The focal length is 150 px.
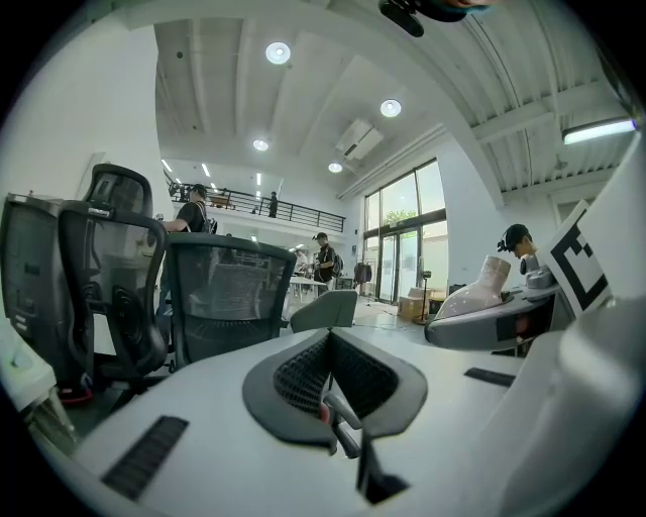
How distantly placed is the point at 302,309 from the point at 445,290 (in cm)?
372.4

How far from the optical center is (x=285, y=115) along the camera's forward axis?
3.346 meters

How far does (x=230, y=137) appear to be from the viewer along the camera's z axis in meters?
3.793

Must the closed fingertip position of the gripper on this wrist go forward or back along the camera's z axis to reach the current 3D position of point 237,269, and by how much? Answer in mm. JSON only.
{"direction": "forward", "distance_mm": 376}

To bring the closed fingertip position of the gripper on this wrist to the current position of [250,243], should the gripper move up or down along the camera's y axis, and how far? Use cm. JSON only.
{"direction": "up", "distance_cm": 9.1}

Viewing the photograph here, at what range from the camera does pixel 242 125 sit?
3474 mm

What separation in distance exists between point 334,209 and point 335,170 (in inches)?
63.94

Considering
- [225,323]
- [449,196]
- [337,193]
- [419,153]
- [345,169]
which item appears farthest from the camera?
[337,193]

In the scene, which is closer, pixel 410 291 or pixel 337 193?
pixel 410 291

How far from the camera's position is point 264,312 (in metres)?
0.608

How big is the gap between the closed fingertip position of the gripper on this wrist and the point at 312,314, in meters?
0.654

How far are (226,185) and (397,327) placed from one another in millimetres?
6178

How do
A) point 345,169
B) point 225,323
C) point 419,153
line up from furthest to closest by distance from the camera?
point 345,169, point 419,153, point 225,323

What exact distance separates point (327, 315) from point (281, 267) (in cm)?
37.4

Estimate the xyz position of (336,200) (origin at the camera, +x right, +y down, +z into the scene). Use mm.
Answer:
(483, -2288, 6093)

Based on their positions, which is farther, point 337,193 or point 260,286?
point 337,193

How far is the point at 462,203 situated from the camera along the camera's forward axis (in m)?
2.530

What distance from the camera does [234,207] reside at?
450.6 cm

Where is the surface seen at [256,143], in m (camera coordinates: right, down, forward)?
(-2.020, -3.318, 3.704)

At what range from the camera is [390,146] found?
3.920 m

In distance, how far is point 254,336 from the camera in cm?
59.1

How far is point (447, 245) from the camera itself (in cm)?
309.6

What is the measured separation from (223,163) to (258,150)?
1240 millimetres

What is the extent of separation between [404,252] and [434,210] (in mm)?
1460

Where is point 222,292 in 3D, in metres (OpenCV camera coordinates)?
(-0.375, 0.135, 0.489)

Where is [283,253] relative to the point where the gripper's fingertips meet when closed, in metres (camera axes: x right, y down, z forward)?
(-0.160, -0.059, 0.433)

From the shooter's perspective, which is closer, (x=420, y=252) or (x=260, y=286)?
(x=260, y=286)
